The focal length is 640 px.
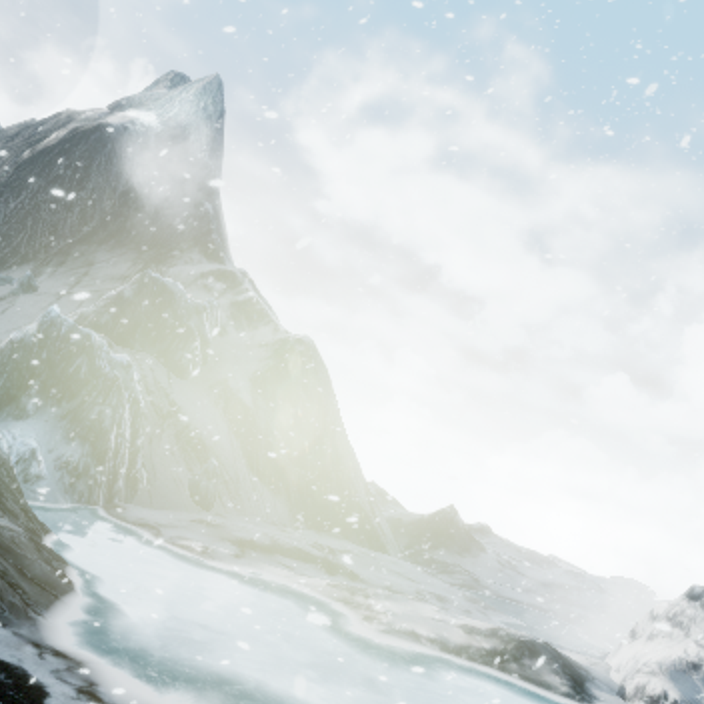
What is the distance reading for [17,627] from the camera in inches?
313

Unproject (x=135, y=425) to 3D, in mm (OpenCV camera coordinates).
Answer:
(-8243, 2947, 24718)

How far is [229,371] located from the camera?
112 feet

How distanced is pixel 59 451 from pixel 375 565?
12965 mm

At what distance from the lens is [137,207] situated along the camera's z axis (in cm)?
4861

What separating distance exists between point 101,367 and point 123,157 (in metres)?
29.9

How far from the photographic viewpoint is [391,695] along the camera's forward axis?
1078 centimetres

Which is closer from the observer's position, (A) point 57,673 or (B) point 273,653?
(A) point 57,673

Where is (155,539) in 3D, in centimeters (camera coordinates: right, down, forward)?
(-558, 541, 1797)

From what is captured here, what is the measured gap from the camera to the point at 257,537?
21.1 metres

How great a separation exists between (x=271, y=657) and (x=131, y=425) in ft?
50.2

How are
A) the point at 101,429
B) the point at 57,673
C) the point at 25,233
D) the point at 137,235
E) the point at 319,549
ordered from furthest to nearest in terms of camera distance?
the point at 137,235 > the point at 25,233 > the point at 319,549 > the point at 101,429 > the point at 57,673

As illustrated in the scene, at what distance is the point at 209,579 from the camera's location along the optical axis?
15.9m

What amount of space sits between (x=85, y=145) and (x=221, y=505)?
33273 mm

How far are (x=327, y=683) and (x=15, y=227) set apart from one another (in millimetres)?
39899

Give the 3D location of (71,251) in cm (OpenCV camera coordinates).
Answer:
(-1785, -608, 4300)

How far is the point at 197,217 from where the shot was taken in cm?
4840

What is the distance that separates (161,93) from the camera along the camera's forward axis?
60655 millimetres

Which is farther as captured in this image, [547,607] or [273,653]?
[547,607]

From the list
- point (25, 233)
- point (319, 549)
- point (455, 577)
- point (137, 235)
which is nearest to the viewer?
point (319, 549)

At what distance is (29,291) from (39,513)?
77.1 ft

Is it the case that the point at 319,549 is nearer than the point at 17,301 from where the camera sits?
Yes

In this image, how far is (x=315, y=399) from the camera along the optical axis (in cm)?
3621
